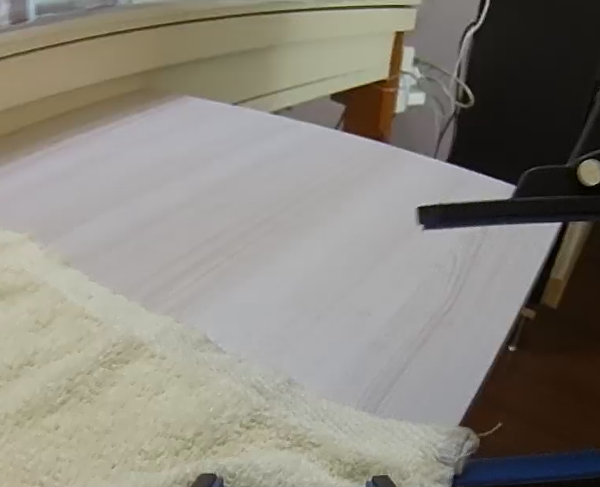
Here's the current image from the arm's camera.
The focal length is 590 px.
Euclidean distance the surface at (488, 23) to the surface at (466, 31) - 0.074 m
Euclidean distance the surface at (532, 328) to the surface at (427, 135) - 0.543 m
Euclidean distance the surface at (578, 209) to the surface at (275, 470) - 0.120 m
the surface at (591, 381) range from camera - 1.253 m
